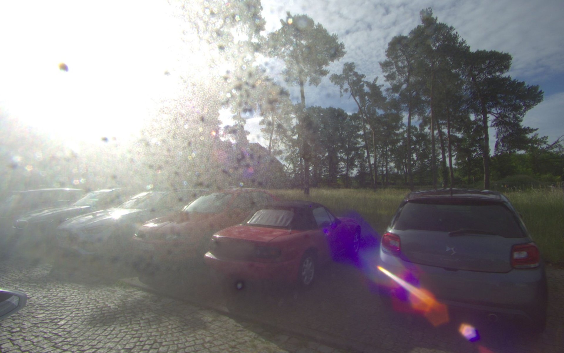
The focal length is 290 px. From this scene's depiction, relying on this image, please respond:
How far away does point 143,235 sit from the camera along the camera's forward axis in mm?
5508

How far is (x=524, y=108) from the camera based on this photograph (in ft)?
122

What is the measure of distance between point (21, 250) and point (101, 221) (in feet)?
9.77

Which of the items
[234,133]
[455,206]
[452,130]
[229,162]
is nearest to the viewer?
[455,206]

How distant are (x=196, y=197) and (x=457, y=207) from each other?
5739mm

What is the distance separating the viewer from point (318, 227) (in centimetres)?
472

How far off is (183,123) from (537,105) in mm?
42244

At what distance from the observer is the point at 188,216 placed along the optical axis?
6051 millimetres

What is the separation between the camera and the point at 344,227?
552 cm

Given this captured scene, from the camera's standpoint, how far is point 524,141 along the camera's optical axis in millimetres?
36269

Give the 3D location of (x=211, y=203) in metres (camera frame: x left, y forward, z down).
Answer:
(1.90, 7.77, 0.56)

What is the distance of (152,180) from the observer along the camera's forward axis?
66.5 meters

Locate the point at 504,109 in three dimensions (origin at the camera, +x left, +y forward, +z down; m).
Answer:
(-30.46, 39.58, -9.54)

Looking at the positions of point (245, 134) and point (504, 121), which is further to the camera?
point (504, 121)

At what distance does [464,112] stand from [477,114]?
596 cm

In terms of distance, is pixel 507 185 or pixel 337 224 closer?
pixel 337 224

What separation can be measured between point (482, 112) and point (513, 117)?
19.9 ft

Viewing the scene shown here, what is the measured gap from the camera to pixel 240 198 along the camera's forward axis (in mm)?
7272

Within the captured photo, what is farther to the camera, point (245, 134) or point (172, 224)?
point (245, 134)

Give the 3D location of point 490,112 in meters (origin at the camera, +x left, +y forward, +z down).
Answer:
(-27.87, 38.60, -8.97)

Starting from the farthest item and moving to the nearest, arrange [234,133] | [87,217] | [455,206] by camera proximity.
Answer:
[234,133], [87,217], [455,206]

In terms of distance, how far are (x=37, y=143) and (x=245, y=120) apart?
63.7 ft

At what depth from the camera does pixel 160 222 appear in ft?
19.1
